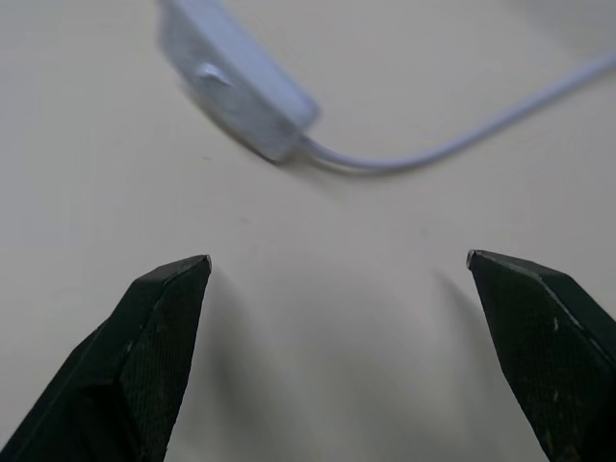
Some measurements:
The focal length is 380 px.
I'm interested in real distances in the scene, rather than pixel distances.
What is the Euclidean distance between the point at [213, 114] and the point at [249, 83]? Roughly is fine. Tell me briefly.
~30 mm
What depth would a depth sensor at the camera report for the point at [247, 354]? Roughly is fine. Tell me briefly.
Roughly 104 mm from the viewpoint.
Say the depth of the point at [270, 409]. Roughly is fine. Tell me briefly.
Close to 100 mm.
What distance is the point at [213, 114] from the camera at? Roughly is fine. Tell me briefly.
Approximately 136 mm.
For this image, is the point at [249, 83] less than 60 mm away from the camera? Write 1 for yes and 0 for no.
0
